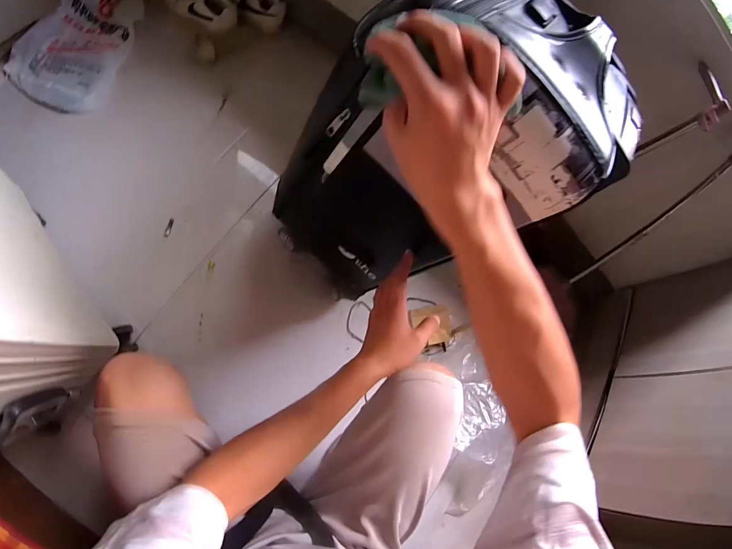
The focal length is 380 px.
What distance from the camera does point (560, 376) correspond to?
0.950 feet

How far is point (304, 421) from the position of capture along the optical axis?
40.1 cm

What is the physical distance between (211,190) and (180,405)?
56.4 cm

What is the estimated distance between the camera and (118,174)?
701mm

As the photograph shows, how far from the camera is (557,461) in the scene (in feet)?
0.858

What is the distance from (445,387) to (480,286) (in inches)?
9.54

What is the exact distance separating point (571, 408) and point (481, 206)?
202 millimetres

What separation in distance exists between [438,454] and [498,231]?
36.0 cm

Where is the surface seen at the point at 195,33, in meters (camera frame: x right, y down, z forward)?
(-0.437, -0.653, 0.805)

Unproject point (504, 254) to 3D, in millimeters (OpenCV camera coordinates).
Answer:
(106, -15, 279)

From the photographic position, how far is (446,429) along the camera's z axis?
49.5 cm

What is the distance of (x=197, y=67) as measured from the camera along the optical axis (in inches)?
32.18

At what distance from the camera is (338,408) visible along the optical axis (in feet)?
1.352

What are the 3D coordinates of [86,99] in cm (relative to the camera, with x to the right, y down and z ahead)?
(-66.2, -43.0, 67.2)

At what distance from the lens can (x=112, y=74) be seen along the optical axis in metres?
0.715

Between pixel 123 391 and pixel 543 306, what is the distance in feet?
1.324

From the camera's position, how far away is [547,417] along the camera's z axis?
0.975ft
